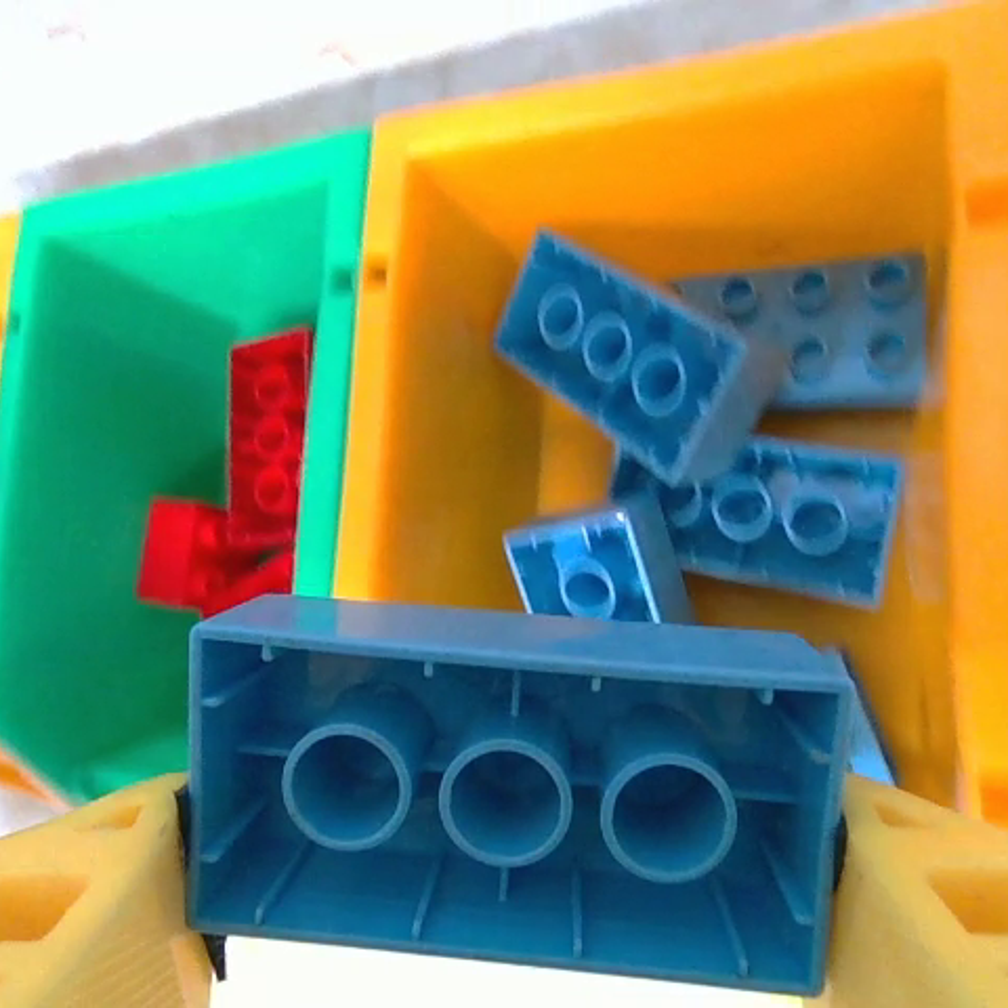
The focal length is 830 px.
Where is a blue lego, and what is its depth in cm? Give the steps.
Pixel: (607, 796)
Endpoints: (192, 751), (838, 818)
Size in the image = sqrt((838 - 192)**2 + (818 - 751)**2) = 649 px
Physical size ~ 6.2 cm
Depth = focal length * physical size / size in the image = 830 * 6.2 / 649 = 7.9 cm
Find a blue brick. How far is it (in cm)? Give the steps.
Pixel: (799, 519)
Endpoints: (611, 488), (893, 534)
Size in the image = sqrt((893 - 611)**2 + (534 - 488)**2) = 286 px
Physical size ~ 6.2 cm
Depth = focal length * physical size / size in the image = 830 * 6.2 / 286 = 18.0 cm
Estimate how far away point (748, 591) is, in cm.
20.3
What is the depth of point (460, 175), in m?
0.177
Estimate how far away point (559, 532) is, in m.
0.180
